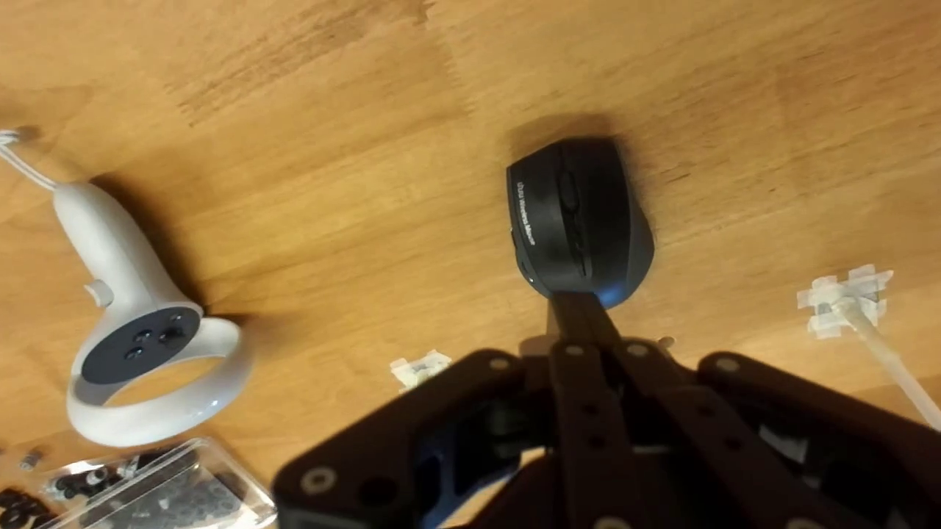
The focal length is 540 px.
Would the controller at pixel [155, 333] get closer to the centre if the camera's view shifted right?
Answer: no
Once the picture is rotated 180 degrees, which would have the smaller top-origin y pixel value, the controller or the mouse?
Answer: the controller
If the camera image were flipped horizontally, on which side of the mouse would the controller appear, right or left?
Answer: right
